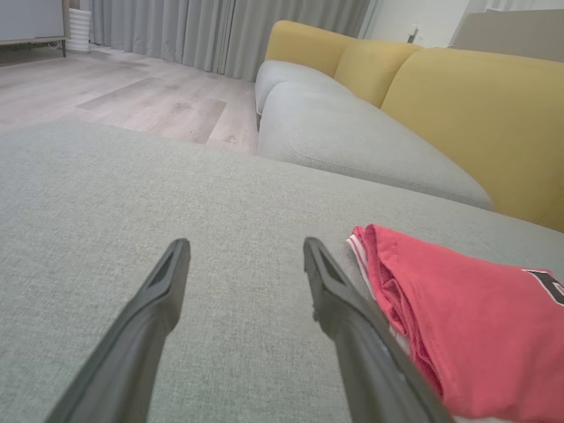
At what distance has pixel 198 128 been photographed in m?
1.59

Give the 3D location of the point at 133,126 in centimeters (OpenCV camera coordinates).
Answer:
(-74.3, -43.0, 137.2)

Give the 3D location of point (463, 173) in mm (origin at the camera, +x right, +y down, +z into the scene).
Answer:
(478, -99, 818)

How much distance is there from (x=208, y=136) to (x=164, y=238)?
141.2cm

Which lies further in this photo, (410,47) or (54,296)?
(410,47)

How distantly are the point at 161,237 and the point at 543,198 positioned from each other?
2.797 feet

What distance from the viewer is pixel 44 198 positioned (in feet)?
0.75

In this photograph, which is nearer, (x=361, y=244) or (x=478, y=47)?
(x=361, y=244)

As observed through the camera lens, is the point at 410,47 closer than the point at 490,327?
No

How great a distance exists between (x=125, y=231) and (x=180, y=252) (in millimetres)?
160

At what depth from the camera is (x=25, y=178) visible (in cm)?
24.6

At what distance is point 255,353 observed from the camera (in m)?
0.17

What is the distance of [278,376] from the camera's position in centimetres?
16.7

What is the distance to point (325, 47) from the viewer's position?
2594mm

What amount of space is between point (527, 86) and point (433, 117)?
0.36m

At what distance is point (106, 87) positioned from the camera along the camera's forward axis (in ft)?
5.92

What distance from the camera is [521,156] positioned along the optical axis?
778 mm
